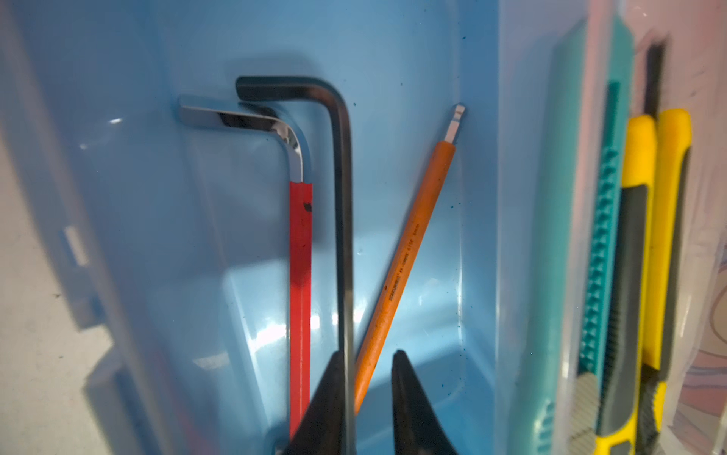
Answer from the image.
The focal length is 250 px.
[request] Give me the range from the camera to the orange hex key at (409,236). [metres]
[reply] around 0.148 m
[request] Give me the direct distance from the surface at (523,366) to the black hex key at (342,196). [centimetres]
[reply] around 9.6 cm
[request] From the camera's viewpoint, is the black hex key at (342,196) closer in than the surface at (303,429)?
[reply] no
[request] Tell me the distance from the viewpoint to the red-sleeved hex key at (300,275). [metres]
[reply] around 0.125 m
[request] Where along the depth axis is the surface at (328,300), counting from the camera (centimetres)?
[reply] around 14.3 cm
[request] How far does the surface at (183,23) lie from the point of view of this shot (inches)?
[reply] around 3.9 in
